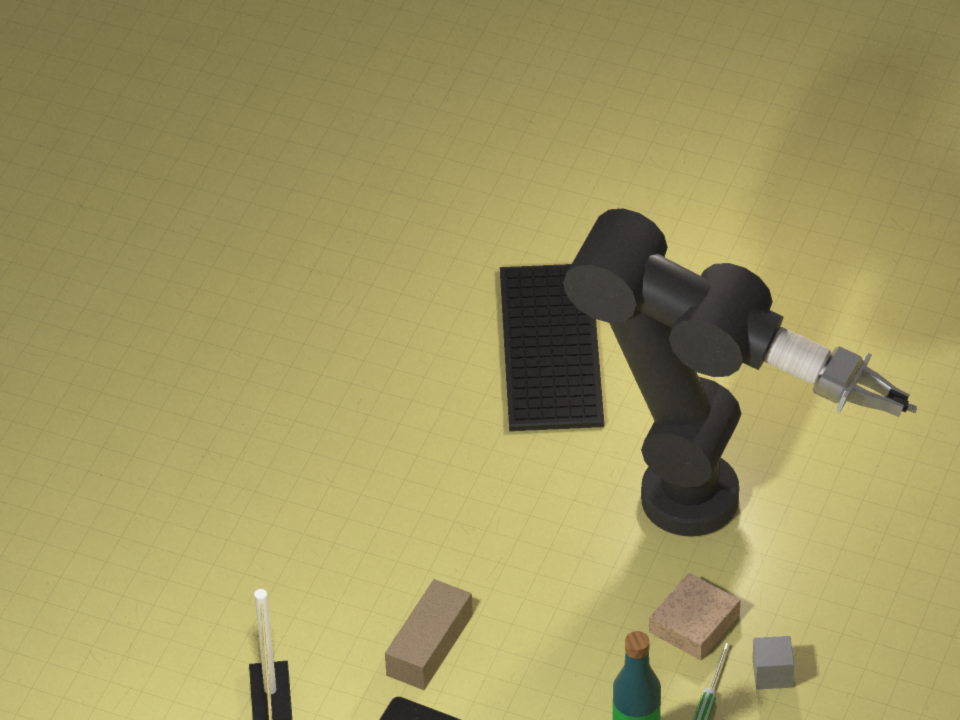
3D distance between the cube at column 773, row 662 and the keyboard at column 548, row 353: 0.64 metres
the surface at column 522, row 419 → the box at column 694, row 616 length: 0.43 metres
depth of the cube at column 773, row 662: 5.18 metres
the box at column 694, row 616 range from camera: 5.25 metres
the keyboard at column 548, row 353 distance from lens: 5.60 metres
Distance (the surface at column 788, row 338, the surface at column 919, row 124): 0.88 metres
3D distance between the surface at column 874, row 648 and the surface at column 655, row 260: 0.59 metres
the surface at column 655, row 260 depth value: 5.13 metres
